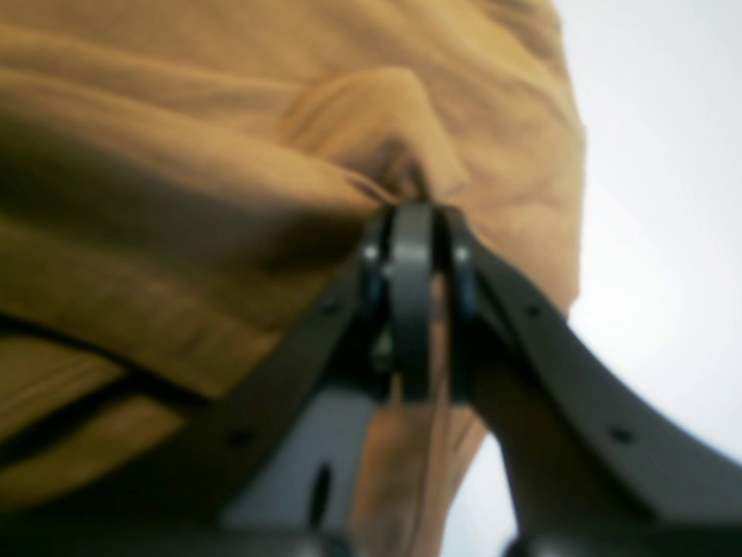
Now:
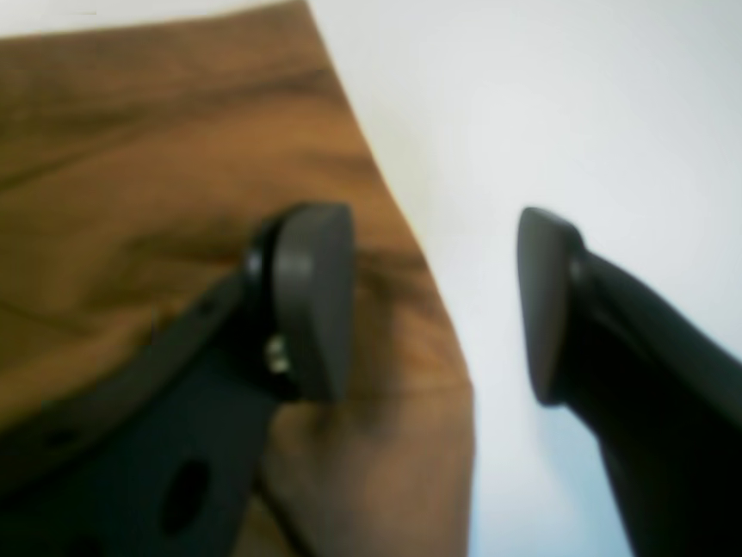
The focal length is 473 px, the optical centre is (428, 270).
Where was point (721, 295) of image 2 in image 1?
[712, 130]
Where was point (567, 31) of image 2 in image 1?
out of view
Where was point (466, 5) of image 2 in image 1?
out of view
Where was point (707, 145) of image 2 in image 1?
[695, 21]
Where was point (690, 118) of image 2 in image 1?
out of view
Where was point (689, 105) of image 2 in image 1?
out of view
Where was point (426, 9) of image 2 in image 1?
out of view
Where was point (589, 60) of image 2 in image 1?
out of view
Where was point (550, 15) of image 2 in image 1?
out of view
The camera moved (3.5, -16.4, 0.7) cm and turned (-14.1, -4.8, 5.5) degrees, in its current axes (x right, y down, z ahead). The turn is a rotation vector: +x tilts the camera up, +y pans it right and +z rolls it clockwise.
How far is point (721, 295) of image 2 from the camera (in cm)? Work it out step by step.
Match in image 1: (712, 130)
Lens distortion: small
Without the rotation = (712, 130) rotated by (14.1, 4.8, -5.5) degrees = (786, -59)
Shift in y = -59 - 295 = -354 px
Pixels from centre = -59 - 270 = -329 px
Depth = (focal length * move down - pixels from centre * move ahead) / shift = (473 * (-16.4) - (-329) * 0.7) / (-354) = (-7757.2 - (-230.3)) / (-354) = -7526.9 / (-354) = 21.3 cm
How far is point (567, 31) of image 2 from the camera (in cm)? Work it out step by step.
Match in image 1: out of view, so can't triangulate
Estimated depth ~ 18.6 cm
